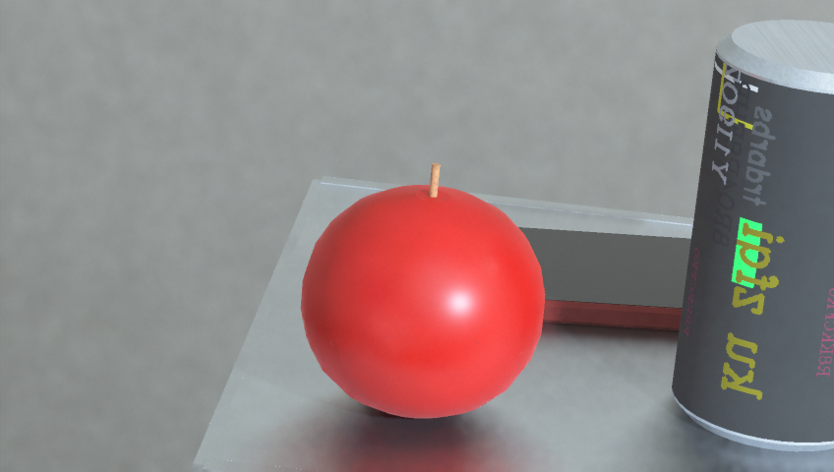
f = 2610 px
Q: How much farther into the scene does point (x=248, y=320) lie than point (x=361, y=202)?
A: approximately 267 centimeters
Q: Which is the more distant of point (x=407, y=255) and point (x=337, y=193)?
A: point (x=337, y=193)
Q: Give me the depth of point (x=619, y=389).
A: approximately 84 centimeters
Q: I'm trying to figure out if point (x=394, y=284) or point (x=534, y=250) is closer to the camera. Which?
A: point (x=394, y=284)
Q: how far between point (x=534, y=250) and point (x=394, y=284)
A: approximately 17 centimeters
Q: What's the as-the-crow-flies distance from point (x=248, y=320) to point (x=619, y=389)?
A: approximately 264 centimeters
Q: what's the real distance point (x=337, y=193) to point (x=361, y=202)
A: approximately 20 centimeters
